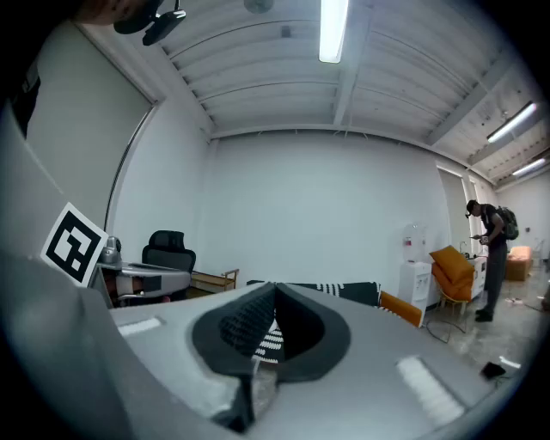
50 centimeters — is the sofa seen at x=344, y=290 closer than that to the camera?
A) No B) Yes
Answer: A) No
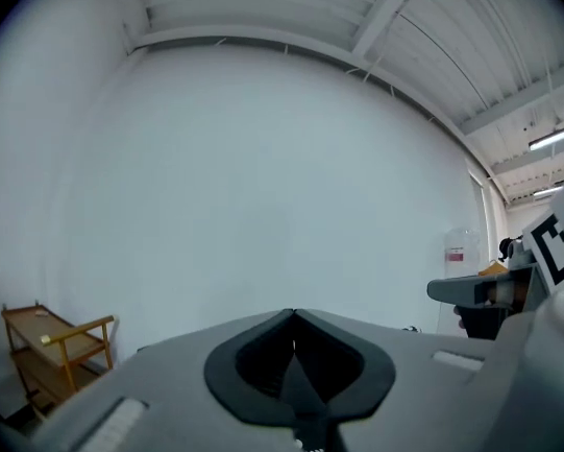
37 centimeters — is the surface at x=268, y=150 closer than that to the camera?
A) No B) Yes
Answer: A) No
